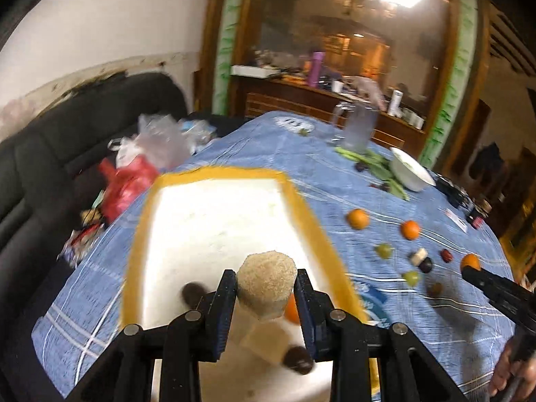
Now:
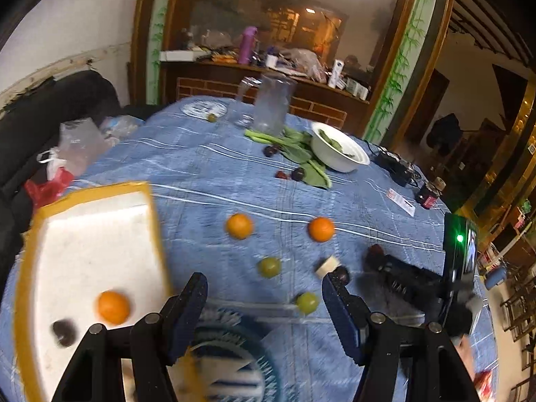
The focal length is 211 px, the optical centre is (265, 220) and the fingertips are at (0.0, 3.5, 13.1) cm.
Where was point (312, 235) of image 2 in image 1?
[404, 234]
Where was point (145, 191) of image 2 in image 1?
[280, 180]
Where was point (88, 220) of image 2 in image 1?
[217, 195]
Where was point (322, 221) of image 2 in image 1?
[412, 224]
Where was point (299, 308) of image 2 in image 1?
[407, 282]
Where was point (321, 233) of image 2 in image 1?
[411, 233]
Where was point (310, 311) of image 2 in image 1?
[414, 285]
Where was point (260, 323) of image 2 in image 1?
[381, 292]
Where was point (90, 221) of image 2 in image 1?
[219, 197]
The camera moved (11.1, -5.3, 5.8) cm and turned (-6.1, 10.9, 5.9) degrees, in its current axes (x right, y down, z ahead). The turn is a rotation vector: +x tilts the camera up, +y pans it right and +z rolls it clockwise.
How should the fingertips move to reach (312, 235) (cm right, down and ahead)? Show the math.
In image 1: (404, 234)
Lens distortion: too large to triangulate
Estimated depth: about 27.9 cm
Right of the camera: about 6.4 cm
Down from the camera: about 2.1 cm
Offset = (right, down, depth) - fingertips = (6.4, 2.1, 27.9) - (0.0, 3.5, 13.1) = (6.4, -1.4, 14.8) cm
Between the fingers? no
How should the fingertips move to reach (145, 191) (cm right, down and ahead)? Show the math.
In image 1: (280, 180)
Lens distortion: too large to triangulate
Estimated depth: about 23.5 cm
Right of the camera: about -15.3 cm
Down from the camera: about -3.6 cm
Offset = (right, down, depth) - fingertips = (-15.3, -3.6, 23.5) - (0.0, 3.5, 13.1) = (-15.3, -7.1, 10.4) cm
Between the fingers? no
